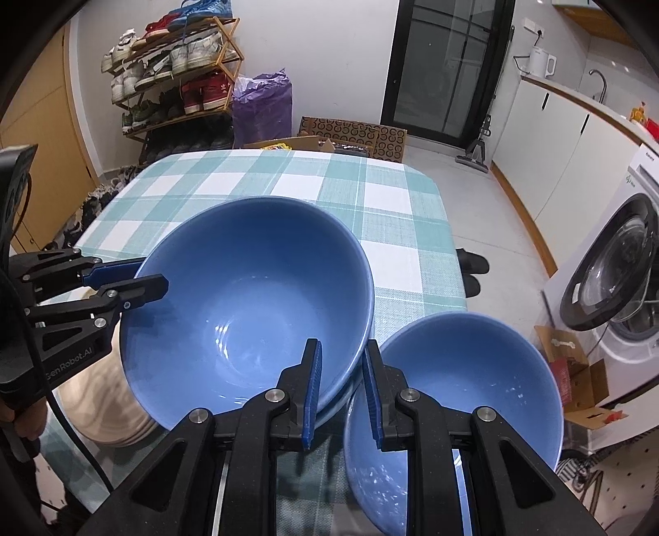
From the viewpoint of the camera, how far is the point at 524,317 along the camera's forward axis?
0.814 metres

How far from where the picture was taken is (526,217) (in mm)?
1169

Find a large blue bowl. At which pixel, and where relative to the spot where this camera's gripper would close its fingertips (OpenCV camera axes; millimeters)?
(247, 305), offset (-84, -19, 81)

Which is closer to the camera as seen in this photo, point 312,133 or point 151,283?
point 151,283

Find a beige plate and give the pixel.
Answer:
(107, 408)

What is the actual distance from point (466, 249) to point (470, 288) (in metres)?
0.237

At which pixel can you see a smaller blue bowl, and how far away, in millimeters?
(473, 364), 185 millimeters

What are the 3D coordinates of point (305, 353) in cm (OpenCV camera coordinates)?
(-1.6, 3.0, 10.9)

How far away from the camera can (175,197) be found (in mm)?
369

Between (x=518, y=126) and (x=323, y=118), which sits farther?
(x=518, y=126)

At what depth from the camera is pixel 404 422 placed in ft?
0.229

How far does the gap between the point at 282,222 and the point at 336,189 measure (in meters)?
0.240

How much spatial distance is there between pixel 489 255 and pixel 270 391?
3.826 feet

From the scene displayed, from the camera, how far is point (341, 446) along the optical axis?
0.182 m

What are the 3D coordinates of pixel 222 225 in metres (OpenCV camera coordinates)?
(-0.096, -0.049, 0.185)

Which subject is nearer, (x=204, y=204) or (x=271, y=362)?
(x=271, y=362)

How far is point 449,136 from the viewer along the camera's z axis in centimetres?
152.3

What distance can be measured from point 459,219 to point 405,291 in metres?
1.055

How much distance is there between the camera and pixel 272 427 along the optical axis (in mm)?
66

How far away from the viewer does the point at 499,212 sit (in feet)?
4.067
